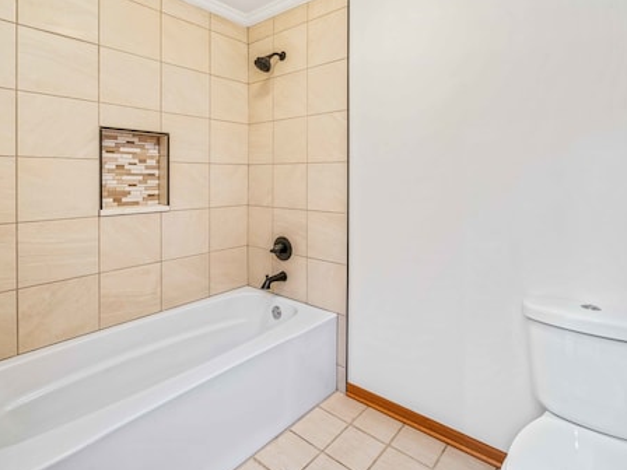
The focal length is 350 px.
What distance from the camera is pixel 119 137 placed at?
6.60ft

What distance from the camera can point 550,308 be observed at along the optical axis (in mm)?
1236

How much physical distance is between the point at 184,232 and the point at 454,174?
1.65 meters

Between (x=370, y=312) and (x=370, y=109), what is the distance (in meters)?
1.11

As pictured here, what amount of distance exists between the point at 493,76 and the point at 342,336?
5.11ft

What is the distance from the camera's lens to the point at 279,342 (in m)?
1.79

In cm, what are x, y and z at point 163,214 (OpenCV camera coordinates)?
(-88, -13, 219)

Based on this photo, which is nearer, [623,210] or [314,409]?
[623,210]

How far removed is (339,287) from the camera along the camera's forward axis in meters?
2.07

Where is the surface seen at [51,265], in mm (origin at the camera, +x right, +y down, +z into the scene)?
(-1239, 137, 1811)

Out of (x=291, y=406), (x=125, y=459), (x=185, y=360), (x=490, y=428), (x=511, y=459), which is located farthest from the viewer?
(x=185, y=360)

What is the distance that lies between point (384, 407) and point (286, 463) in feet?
1.94

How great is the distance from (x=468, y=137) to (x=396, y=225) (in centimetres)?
55

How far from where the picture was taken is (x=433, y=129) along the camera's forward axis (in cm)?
161

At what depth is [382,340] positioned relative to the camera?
6.25 feet

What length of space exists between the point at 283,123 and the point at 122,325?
1498 millimetres

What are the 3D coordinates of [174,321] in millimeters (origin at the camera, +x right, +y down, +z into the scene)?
(-820, 510, 2226)

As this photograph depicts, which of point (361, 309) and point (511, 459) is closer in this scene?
point (511, 459)

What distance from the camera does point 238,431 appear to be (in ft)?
5.37

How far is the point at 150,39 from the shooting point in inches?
79.8

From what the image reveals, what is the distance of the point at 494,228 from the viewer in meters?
1.46

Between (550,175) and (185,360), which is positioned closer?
(550,175)

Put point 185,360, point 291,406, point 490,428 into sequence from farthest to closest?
point 185,360
point 291,406
point 490,428
